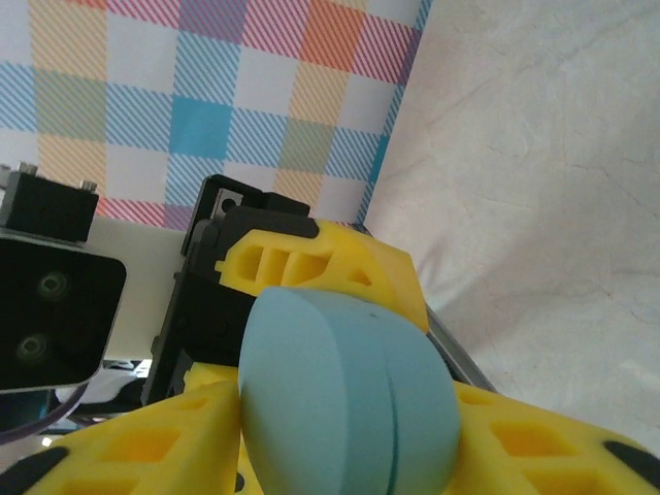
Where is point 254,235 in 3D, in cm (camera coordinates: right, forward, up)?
(-2.1, 12.3, 0.4)

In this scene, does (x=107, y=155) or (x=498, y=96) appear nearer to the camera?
(x=498, y=96)

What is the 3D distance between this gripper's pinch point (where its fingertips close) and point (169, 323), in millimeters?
76

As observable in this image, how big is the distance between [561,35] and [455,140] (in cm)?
15.8

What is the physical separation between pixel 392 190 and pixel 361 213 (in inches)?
5.78

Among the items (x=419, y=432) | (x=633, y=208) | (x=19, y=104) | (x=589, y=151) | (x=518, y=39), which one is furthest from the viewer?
(x=19, y=104)

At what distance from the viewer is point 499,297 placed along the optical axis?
1.388 feet

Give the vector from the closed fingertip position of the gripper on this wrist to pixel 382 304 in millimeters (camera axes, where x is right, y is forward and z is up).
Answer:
(12, 3, 22)

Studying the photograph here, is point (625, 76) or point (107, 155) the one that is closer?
point (625, 76)

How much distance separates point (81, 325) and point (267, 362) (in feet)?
0.232

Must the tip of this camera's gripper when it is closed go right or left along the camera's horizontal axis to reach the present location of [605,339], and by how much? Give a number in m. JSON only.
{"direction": "right", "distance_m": 0.221}

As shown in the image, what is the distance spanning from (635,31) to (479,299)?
0.274 m

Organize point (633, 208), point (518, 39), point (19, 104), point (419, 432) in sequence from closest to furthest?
point (419, 432) < point (633, 208) < point (518, 39) < point (19, 104)

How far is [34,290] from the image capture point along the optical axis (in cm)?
10.8

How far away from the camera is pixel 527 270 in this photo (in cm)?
39.3

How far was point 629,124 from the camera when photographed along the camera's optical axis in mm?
314

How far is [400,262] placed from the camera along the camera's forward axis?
0.109 metres

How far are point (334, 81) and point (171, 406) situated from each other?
2.130ft

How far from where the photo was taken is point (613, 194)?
1.052 ft

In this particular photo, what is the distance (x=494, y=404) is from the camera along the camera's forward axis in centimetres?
7.5

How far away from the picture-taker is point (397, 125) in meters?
0.644

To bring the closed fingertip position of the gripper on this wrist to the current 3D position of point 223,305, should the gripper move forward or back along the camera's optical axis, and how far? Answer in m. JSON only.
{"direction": "forward", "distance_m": 0.058}

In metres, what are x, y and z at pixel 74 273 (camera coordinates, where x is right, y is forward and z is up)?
(-0.072, 0.115, -0.007)

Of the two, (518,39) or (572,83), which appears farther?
(518,39)

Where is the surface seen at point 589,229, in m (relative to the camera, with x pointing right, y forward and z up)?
(0.222, 0.338, 0.016)

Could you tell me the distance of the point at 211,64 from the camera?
589 mm

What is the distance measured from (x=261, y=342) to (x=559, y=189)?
36.8 cm
